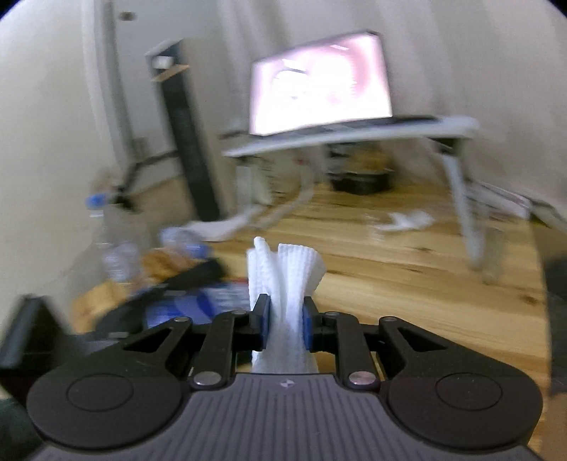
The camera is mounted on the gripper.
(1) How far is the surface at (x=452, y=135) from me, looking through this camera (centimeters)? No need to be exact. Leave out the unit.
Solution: 24
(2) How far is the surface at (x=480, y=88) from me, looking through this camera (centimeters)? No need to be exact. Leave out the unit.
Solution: 39
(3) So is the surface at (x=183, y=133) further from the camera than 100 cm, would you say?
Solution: No.
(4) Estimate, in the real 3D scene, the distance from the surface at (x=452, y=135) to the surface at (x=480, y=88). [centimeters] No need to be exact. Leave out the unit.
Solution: 36
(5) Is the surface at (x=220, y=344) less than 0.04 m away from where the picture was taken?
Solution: No.
